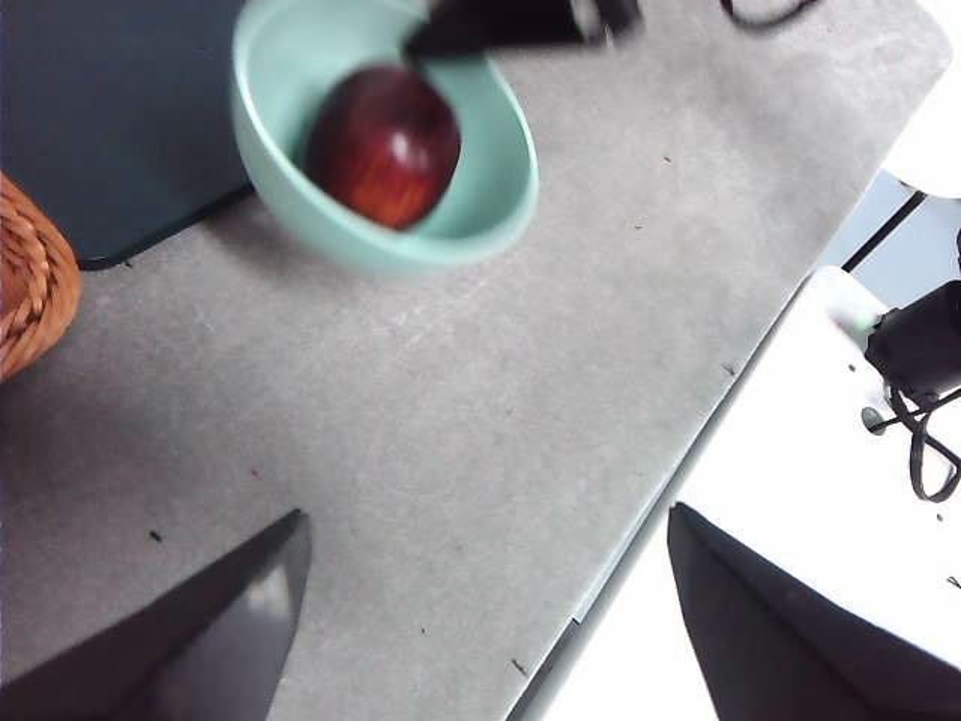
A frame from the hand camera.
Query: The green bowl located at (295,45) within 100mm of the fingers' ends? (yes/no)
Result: No.
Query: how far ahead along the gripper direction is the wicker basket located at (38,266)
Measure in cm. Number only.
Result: 12
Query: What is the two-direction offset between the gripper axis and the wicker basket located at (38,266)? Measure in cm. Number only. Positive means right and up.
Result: -15, 2
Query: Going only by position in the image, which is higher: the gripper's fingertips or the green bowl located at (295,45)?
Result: The green bowl located at (295,45).
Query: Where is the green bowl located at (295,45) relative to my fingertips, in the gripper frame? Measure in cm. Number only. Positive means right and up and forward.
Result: -8, 9, 21
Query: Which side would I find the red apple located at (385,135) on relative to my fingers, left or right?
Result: left
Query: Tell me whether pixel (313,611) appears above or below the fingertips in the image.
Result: Below.
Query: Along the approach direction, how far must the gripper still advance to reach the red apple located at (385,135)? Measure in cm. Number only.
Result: 18
